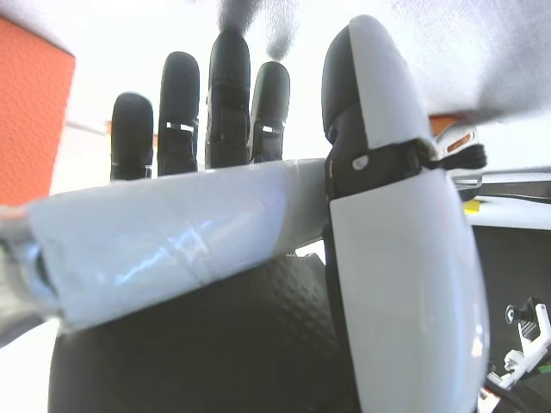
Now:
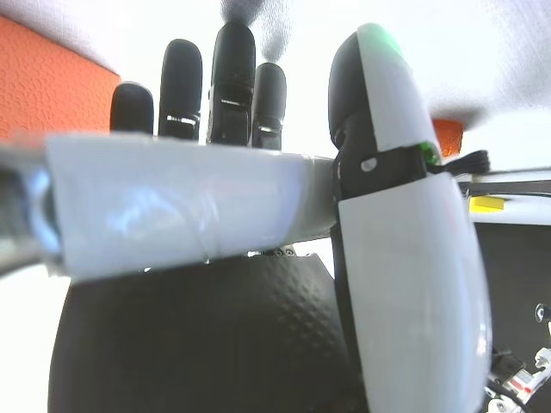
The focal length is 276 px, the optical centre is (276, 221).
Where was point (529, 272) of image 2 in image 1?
[503, 274]
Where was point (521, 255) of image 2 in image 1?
[495, 257]
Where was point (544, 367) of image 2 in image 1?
[513, 370]
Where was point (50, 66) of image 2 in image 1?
out of view
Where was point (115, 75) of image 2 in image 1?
[70, 55]
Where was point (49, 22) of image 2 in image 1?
out of view
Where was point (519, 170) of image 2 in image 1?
[493, 172]
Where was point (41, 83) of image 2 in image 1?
out of view
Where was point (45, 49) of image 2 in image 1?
out of view
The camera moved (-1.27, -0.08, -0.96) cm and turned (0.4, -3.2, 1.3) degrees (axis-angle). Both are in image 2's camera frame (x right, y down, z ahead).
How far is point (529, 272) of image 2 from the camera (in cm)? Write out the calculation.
In image 1: (503, 274)
Lens distortion: too large to triangulate
Depth ~ 51.2 cm
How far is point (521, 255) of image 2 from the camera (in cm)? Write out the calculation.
In image 1: (495, 257)
Lens distortion: too large to triangulate
Depth ~ 52.7 cm
